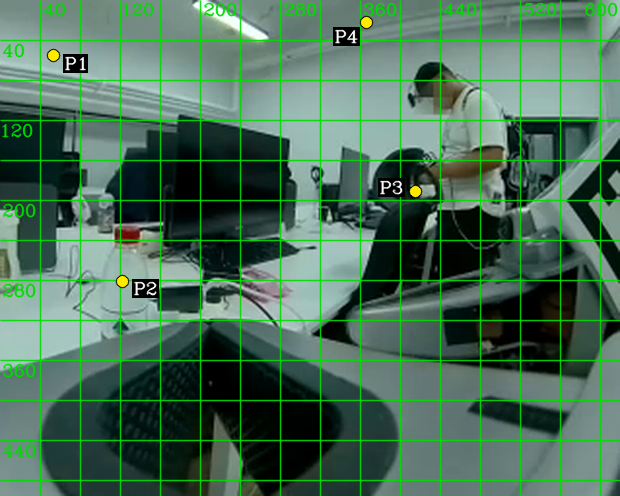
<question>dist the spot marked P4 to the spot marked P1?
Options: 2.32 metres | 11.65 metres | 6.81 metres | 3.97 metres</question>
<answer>3.97 metres</answer>
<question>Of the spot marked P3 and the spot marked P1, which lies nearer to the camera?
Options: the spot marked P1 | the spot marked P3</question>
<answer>the spot marked P3</answer>
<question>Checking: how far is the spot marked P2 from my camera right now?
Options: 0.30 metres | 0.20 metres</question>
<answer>0.30 metres</answer>
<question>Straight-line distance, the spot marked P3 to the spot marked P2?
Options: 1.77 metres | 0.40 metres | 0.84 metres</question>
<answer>0.84 metres</answer>
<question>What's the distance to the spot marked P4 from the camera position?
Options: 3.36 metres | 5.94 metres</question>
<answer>3.36 metres</answer>
